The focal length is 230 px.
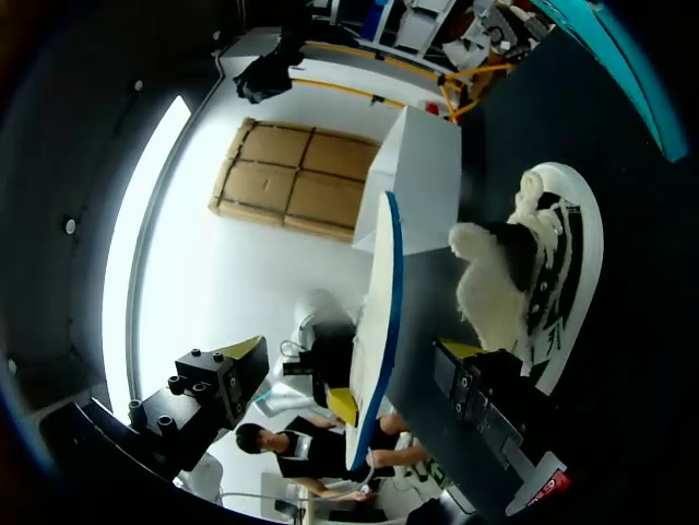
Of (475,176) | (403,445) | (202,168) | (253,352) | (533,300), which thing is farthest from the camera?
(202,168)

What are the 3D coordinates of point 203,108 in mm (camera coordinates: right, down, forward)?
(-1430, -1474, 1558)

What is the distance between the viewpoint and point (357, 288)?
157.9 cm

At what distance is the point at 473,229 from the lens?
0.458 ft

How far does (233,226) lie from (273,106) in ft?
3.738

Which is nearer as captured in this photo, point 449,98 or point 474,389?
point 474,389

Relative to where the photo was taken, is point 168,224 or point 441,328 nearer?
point 441,328

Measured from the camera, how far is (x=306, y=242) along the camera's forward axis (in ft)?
5.135

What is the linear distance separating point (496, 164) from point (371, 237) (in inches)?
12.23

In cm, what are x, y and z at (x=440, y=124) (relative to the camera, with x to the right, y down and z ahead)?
(19.9, -30.0, 42.0)

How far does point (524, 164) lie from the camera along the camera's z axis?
0.237 m

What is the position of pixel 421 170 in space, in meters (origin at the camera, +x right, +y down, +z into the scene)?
(0.133, -0.170, 0.401)

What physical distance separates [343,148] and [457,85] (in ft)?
4.288

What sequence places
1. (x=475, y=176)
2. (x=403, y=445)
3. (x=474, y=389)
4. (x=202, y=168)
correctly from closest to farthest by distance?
(x=474, y=389), (x=475, y=176), (x=403, y=445), (x=202, y=168)

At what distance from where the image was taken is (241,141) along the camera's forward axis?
146.9 centimetres

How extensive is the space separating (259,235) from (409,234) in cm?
134.3

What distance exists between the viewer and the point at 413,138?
404mm

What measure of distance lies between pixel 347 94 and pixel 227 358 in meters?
2.279

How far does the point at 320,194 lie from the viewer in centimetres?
150.3

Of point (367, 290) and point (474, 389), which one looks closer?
point (474, 389)

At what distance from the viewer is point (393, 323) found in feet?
0.362

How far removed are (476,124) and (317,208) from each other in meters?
1.224

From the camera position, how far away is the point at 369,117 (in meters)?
1.722
